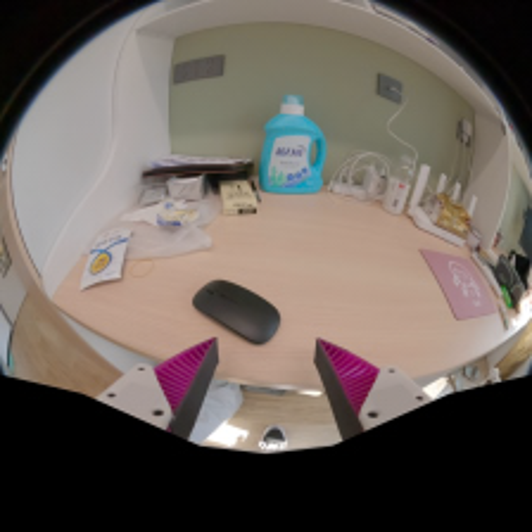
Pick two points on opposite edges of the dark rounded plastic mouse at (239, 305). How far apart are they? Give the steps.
Real size ≈ 4.9 cm
Endpoints: (227, 327), (248, 292)
Size in the image = √((248 - 227)² + (327 - 292)²) = 41 px
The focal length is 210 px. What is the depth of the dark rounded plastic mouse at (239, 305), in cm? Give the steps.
Distance = focal length × real size / size in the image = 210 × 4.9 / 41 = 25.1 cm
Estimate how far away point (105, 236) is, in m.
0.339
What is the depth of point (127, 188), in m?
0.429
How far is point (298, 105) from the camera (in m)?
0.392
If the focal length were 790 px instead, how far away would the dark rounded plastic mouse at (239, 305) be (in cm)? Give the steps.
Distance = focal length × real size / size in the image = 790 × 4.9 / 41 = 94.4 cm
